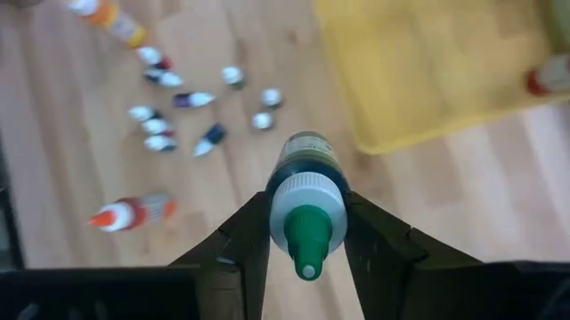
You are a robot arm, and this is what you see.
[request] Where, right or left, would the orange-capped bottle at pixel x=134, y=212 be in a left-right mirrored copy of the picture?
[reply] right
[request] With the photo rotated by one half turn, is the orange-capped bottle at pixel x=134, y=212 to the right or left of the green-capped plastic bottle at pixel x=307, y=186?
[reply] right
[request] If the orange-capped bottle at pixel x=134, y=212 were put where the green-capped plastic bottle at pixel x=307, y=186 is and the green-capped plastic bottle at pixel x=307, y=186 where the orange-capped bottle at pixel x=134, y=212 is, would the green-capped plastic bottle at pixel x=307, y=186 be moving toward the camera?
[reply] no
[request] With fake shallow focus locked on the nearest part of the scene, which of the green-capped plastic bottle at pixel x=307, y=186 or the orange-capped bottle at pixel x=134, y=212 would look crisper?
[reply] the green-capped plastic bottle
